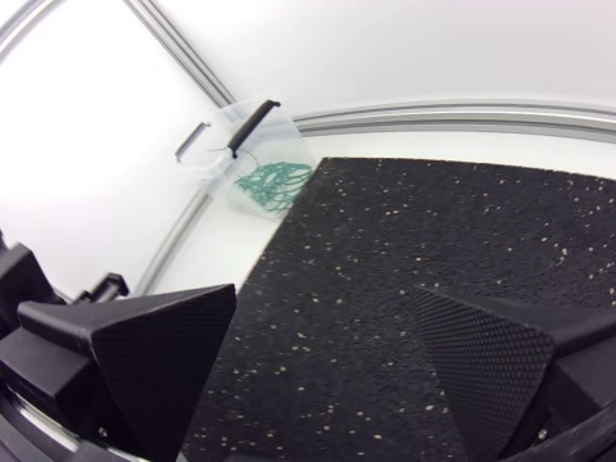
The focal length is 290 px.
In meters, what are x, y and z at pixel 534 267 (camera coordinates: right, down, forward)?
(0.224, 0.040, 0.226)

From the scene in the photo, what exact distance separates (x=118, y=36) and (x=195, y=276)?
0.67 meters

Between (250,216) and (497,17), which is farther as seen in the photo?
(250,216)

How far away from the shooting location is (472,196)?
0.32 meters

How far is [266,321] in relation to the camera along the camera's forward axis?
403mm

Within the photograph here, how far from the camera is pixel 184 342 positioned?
0.232 ft

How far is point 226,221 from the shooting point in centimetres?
66.5

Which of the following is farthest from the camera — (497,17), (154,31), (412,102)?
(154,31)

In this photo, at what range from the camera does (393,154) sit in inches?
18.20

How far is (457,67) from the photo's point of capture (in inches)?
13.62

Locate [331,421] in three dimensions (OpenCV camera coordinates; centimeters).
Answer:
(2.2, 20.6, 26.6)

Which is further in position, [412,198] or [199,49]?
[199,49]

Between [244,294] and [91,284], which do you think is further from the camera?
[91,284]

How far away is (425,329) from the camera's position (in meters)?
0.09

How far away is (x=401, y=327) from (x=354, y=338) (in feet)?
0.18

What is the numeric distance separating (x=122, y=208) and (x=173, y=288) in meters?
0.25

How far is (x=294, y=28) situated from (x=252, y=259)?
0.44m

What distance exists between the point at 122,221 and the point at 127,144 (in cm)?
20.1

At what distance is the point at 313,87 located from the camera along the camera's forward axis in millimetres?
571

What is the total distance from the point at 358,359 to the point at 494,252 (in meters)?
0.19

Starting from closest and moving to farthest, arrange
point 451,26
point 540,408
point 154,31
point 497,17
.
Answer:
point 540,408 → point 497,17 → point 451,26 → point 154,31

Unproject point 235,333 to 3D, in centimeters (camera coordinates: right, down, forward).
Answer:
(-11.3, 15.8, 42.4)

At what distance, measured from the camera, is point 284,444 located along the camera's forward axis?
27.6 cm
